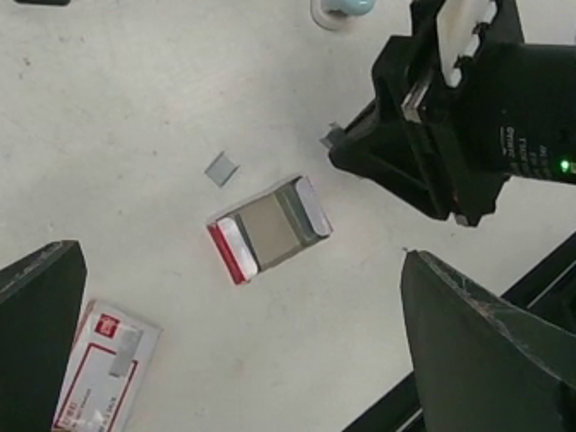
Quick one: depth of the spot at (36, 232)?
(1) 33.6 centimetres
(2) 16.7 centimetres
(1)
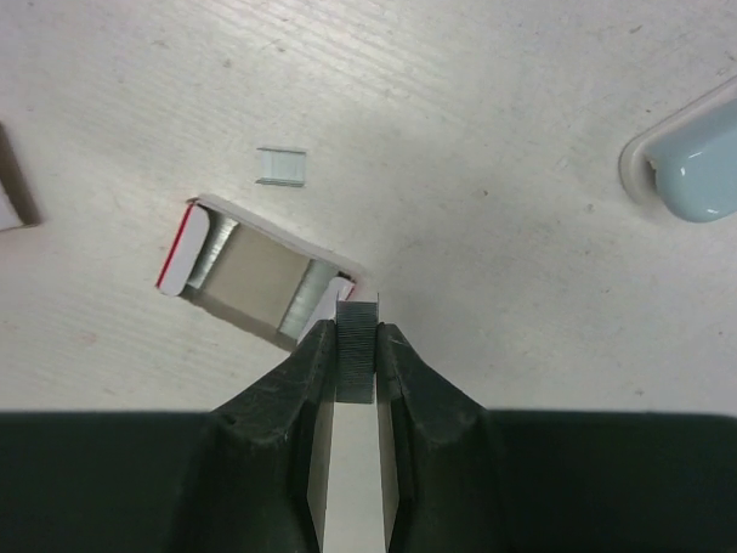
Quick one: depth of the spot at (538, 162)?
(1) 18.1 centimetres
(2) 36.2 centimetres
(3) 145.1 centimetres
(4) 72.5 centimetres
(1)
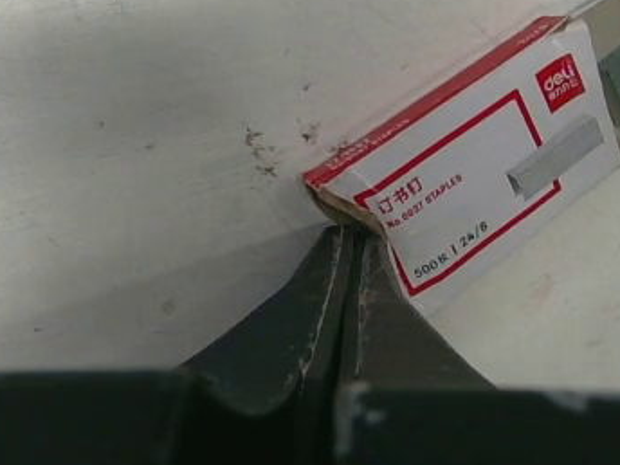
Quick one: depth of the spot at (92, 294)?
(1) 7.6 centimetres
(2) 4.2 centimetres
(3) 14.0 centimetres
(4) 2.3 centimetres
(3)
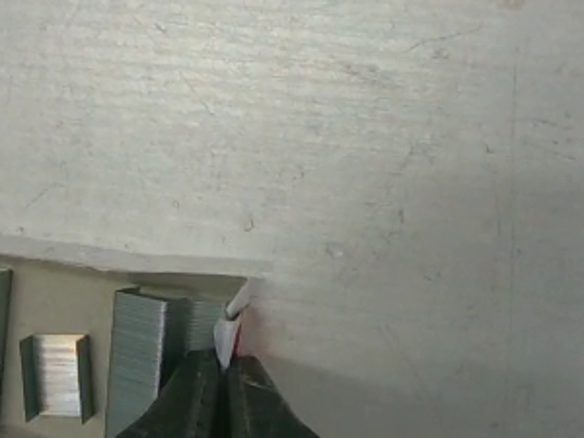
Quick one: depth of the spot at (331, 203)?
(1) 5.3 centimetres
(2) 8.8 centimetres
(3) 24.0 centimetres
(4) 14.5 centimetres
(4)
